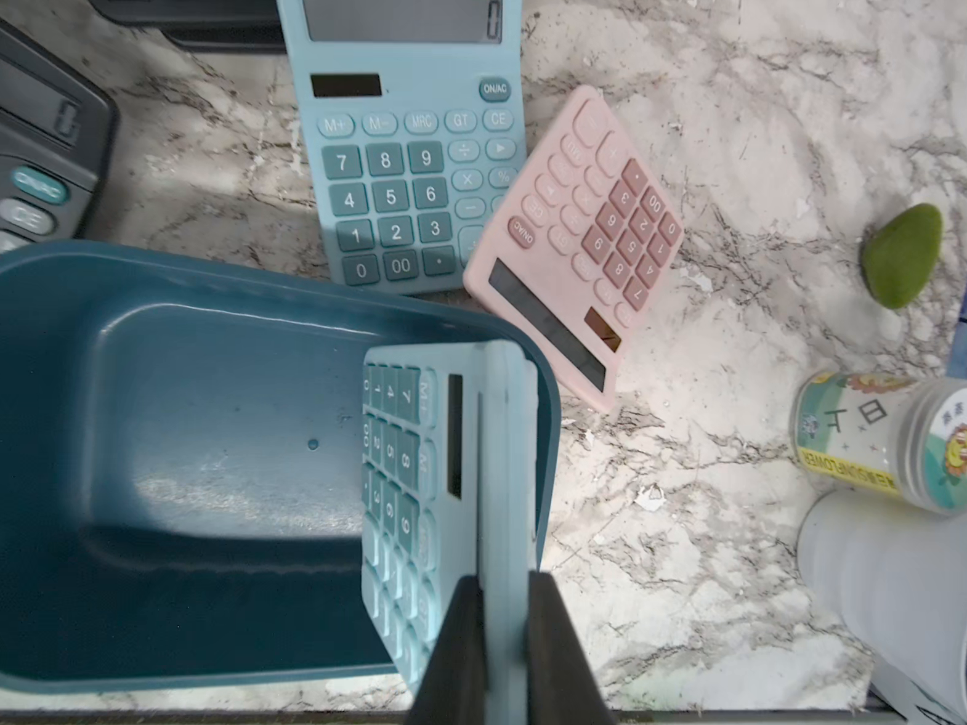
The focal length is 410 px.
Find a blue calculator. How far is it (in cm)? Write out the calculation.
Position in the image: (407, 70)
Opposite edges: (306, 148), (525, 140)
Size in the image = sqrt((525 - 306)^2 + (148 - 140)^2) = 219 px
True size: about 11.7 cm
Distance from the camera = focal length * true size / size in the image = 410 * 11.7 / 219 = 21.9 cm
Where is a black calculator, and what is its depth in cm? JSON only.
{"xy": [8, 124], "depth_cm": 16.5}
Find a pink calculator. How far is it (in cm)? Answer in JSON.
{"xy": [579, 242], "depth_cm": 24.0}
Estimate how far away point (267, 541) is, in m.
0.235
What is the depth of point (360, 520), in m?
0.249
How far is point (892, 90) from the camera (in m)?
0.341
